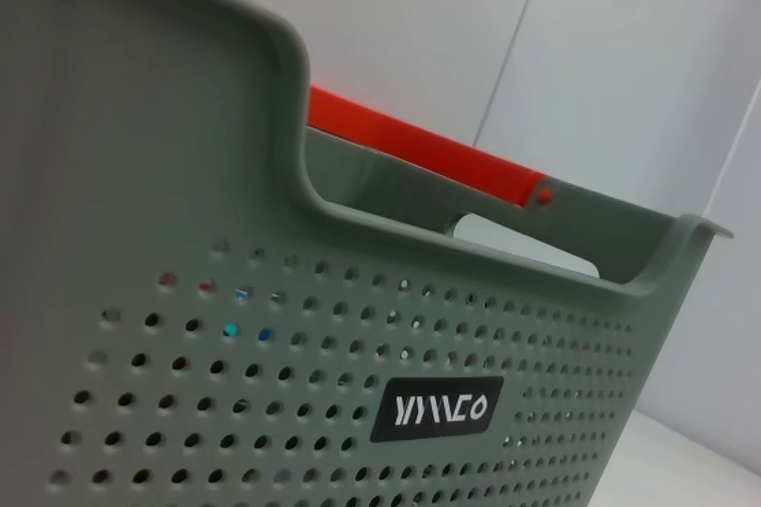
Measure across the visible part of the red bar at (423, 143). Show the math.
Actual span ≈ 2.3 cm
Edge pixels: (415, 164), (428, 131)
Apparent span = sqrt((428 - 415)^2 + (164 - 131)^2) = 35 px
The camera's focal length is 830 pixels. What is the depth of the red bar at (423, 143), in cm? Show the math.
Distance from the camera = focal length * actual span / apparent span = 830 * 2.3 / 35 = 54.5 cm
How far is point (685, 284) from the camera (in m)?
0.368
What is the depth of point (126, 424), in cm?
20.0
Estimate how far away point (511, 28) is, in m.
0.594
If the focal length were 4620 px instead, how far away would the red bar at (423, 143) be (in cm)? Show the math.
Distance from the camera = focal length * actual span / apparent span = 4620 * 2.3 / 35 = 303.6 cm
